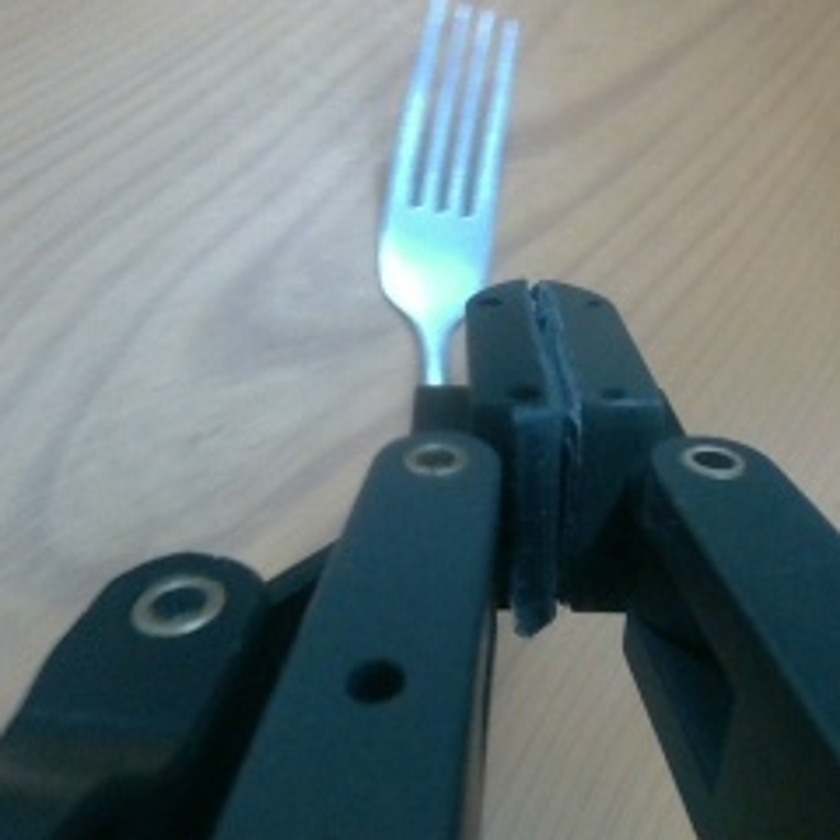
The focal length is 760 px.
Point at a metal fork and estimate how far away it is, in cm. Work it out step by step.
Position in the image: (446, 159)
Opposite edges: (388, 185), (496, 201)
Span in the image = √((496 − 388)² + (201 − 185)²) = 109 px
Real span ≈ 2.4 cm
Depth = focal length × real span ÷ span in the image = 760 × 2.4 ÷ 109 = 16.7 cm
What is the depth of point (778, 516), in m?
0.069
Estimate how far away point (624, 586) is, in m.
0.084
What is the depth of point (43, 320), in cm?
13.5
